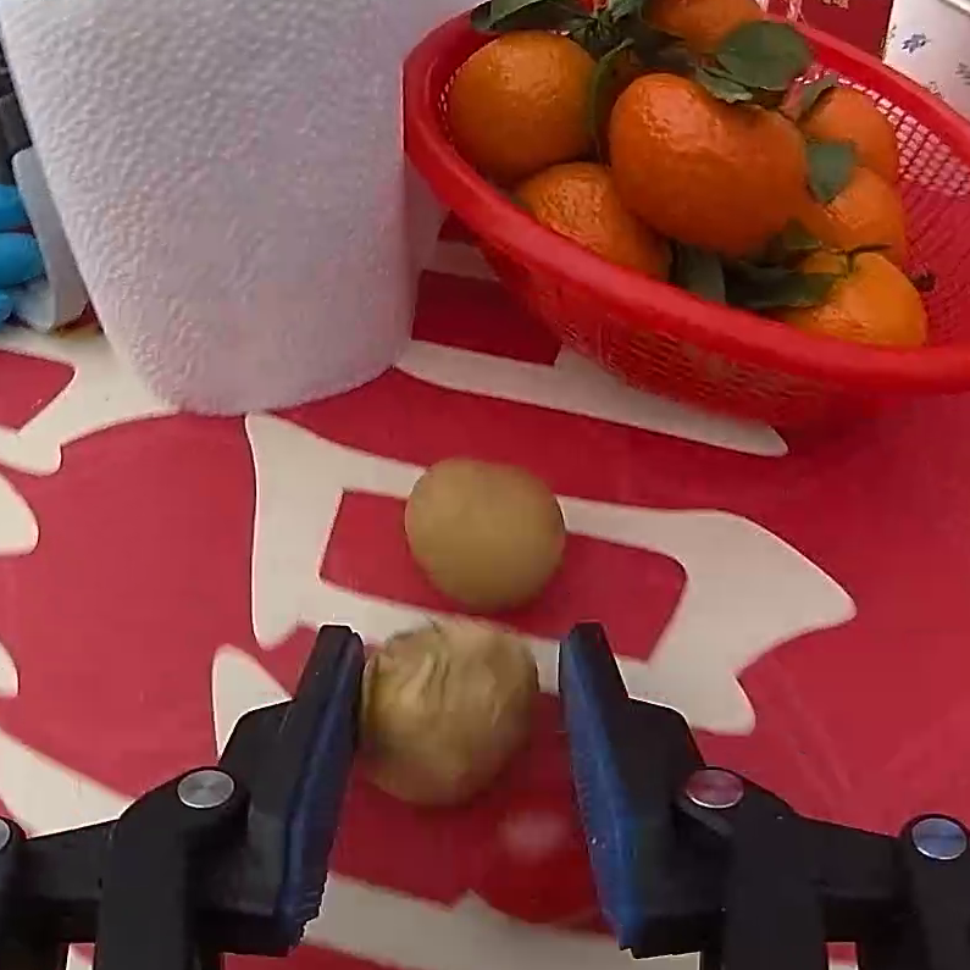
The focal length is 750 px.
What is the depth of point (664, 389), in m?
0.159
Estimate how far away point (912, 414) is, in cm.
16.9
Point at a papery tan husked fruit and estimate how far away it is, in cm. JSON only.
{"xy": [448, 727], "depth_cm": 10.2}
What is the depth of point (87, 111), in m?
0.104
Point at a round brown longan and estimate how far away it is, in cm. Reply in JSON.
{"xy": [483, 533], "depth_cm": 12.6}
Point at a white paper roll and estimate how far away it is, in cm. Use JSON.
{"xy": [211, 142], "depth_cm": 11.1}
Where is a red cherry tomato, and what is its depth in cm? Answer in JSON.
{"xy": [539, 862], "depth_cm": 11.0}
